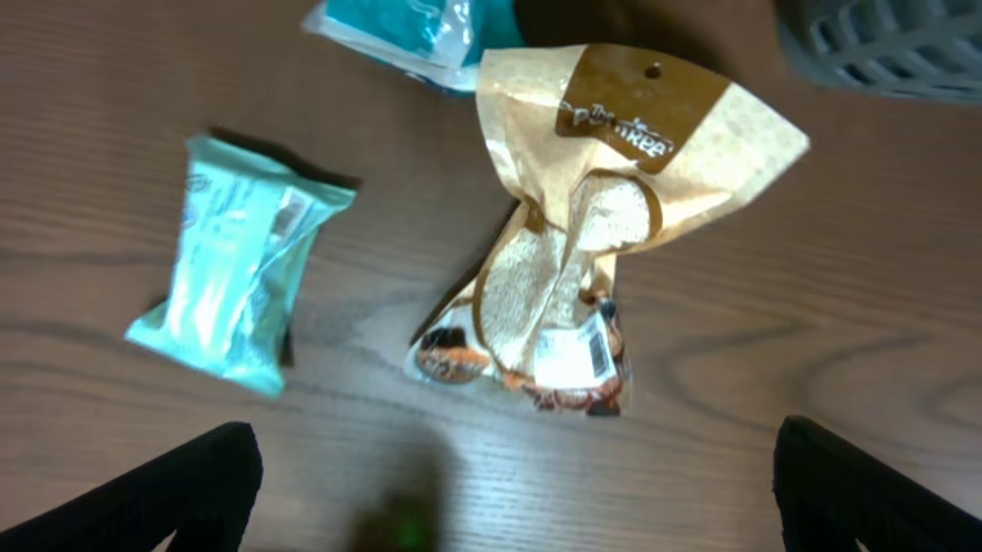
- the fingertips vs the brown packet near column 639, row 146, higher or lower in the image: lower
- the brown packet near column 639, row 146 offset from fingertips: right by 7.7 cm / up by 1.9 cm / forward by 19.6 cm
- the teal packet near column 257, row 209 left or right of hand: left
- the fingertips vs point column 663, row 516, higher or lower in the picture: higher
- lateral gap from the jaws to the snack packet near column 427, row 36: left by 3.0 cm
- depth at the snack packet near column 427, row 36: 22.7 cm
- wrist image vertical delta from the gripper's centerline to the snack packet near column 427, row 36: up by 7.1 cm
